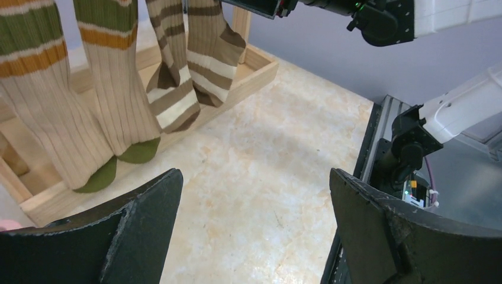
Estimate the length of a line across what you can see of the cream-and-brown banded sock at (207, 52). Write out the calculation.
Real size ≈ 7.6 cm
Edge pixels: (187, 52), (241, 53)
Apparent size = √((241 - 187)² + (53 - 52)²) = 54 px
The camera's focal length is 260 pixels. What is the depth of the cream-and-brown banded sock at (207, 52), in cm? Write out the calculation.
Distance from the camera = focal length × real size / apparent size = 260 × 7.6 / 54 = 36.6 cm
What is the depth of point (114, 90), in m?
0.311
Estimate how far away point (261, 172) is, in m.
0.485
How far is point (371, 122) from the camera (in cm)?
66.5
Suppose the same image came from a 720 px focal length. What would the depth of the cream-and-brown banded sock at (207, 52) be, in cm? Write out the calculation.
Distance from the camera = focal length × real size / apparent size = 720 × 7.6 / 54 = 101.3 cm
